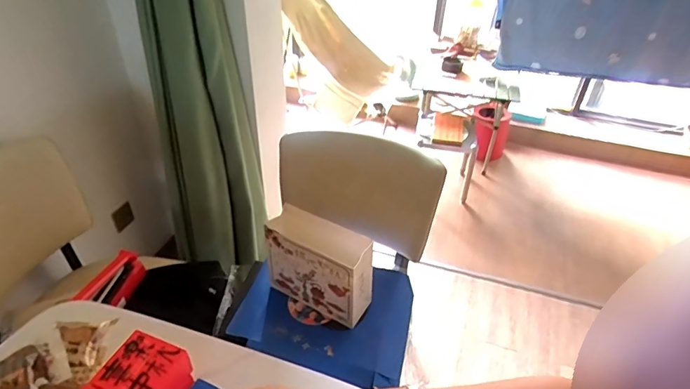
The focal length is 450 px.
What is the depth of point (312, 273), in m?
1.077
